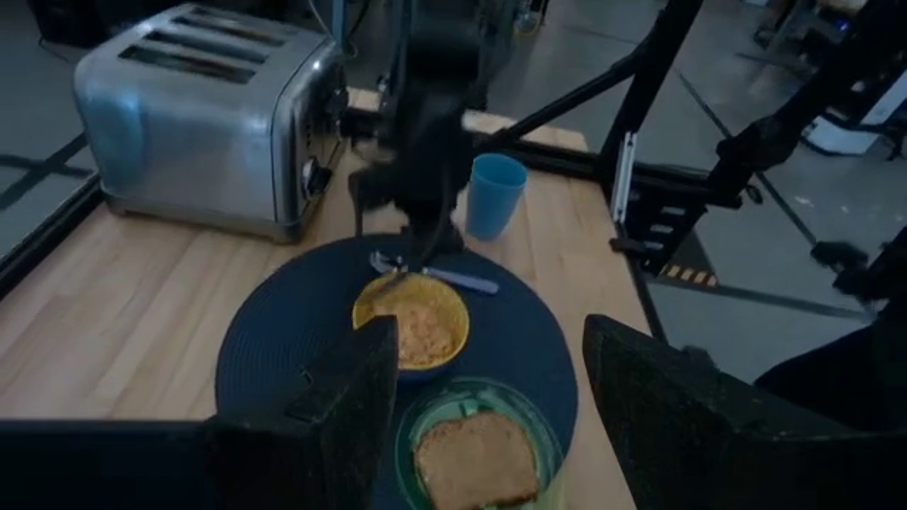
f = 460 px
I need to move sideways to line up with the bowl at (423, 289), and the move is 4.9 cm to the left.
The bowl at (423, 289) lies at roughly 51.6 cm from the camera.
